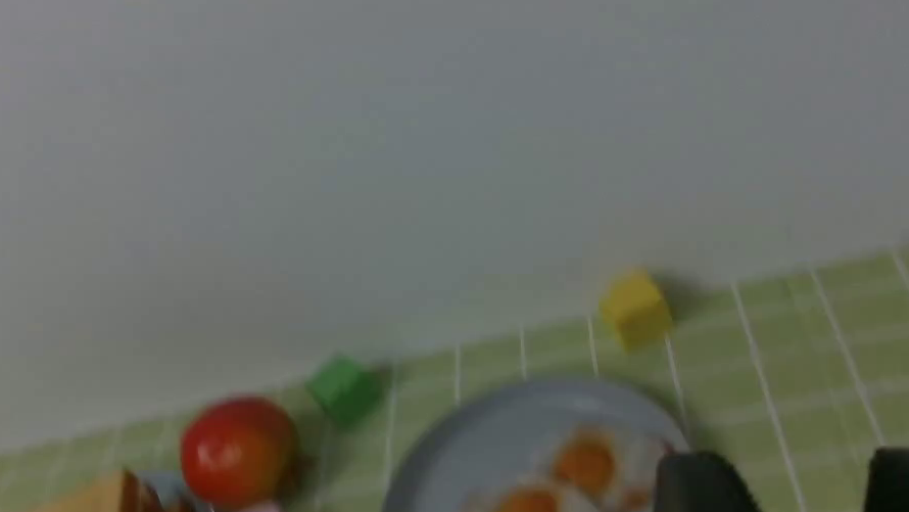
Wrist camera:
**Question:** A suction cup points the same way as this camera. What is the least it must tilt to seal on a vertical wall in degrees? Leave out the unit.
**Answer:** 38

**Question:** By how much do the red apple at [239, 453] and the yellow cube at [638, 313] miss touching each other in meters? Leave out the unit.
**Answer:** 0.18

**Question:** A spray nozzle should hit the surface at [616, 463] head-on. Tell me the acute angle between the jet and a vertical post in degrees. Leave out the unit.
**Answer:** 4

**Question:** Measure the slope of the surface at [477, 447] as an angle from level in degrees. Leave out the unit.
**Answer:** 8

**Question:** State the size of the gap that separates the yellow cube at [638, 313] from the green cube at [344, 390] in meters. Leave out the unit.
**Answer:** 0.14

